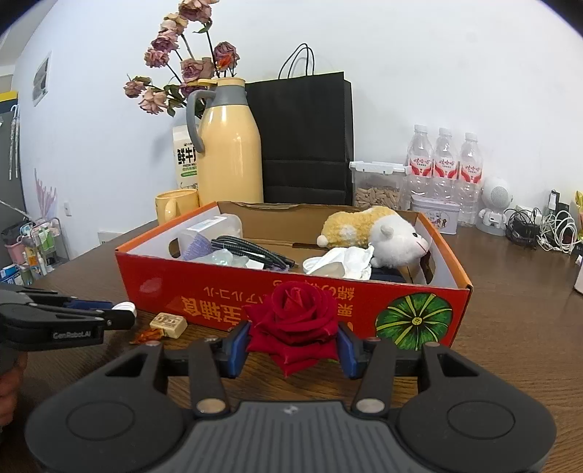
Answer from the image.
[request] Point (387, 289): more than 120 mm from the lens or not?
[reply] Yes.
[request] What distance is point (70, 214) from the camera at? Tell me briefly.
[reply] I'd estimate 1199 mm.
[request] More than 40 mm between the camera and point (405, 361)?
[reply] Yes.
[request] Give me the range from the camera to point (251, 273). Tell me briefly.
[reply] The camera is 197 mm from point (251, 273).
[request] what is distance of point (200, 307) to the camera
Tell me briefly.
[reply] Looks like 230 mm.
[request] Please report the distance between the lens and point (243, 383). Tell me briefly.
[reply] I'd say 183 mm.
